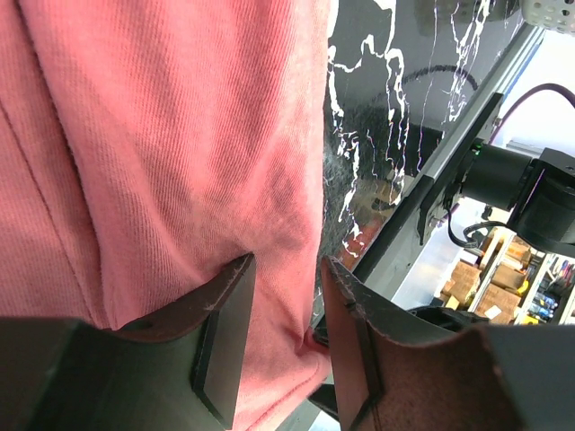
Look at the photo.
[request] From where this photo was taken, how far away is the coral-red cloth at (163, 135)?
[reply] 8.9 centimeters
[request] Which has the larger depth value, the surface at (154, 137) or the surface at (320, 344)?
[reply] The surface at (320, 344)
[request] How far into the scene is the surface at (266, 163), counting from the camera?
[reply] 12.4 centimeters
